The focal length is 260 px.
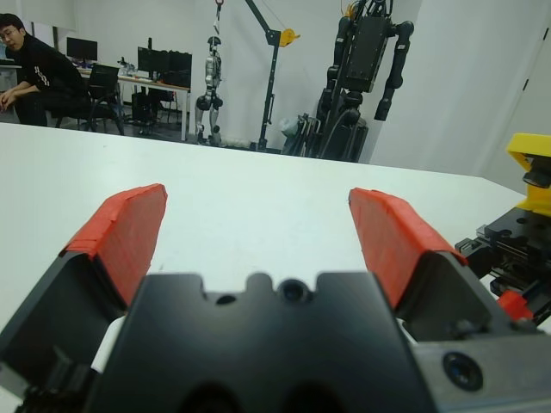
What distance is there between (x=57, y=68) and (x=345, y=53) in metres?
2.169

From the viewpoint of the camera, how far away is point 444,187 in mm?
599

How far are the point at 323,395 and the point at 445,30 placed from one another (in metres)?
2.579

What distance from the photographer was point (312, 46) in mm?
2722

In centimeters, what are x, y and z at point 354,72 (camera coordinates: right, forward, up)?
(60.9, 165.2, 92.0)

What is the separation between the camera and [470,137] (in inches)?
85.13

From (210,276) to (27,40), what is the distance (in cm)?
267.1

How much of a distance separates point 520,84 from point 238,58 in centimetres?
246.5

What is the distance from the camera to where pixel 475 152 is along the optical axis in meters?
2.201

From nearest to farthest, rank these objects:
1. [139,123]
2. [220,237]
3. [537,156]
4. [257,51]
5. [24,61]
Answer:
[537,156] < [220,237] < [24,61] < [257,51] < [139,123]

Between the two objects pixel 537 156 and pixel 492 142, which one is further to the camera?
pixel 492 142

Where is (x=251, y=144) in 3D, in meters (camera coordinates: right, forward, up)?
(-0.084, 3.023, 0.846)

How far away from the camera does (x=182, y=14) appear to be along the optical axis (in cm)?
358.3

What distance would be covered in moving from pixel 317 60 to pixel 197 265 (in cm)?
315.1

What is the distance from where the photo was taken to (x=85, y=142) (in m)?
0.549

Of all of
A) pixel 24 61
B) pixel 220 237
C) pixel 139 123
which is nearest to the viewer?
pixel 220 237

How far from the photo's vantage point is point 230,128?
9.844 ft

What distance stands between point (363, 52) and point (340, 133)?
1.745 ft

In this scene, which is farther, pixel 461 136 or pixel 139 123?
pixel 139 123

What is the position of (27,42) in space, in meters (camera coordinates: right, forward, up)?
(-1.703, 1.827, 1.279)

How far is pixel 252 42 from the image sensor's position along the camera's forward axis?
8.538 ft

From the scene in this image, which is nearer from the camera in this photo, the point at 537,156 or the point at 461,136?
the point at 537,156

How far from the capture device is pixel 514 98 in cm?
201.6
